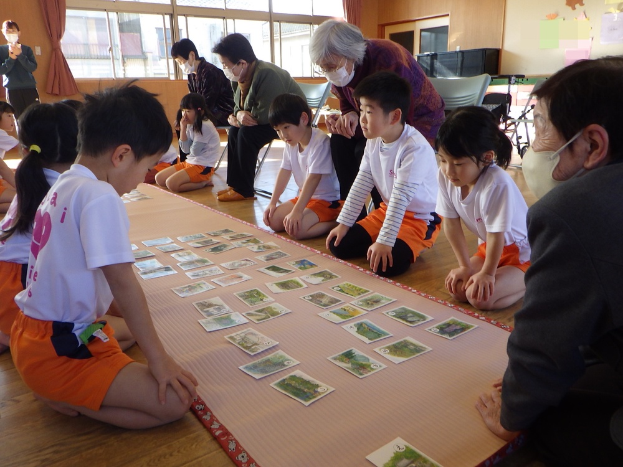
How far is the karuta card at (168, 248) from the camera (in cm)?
242.2
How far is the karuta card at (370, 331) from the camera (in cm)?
152.2
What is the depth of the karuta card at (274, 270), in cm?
207.0
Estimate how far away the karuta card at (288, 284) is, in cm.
190.9
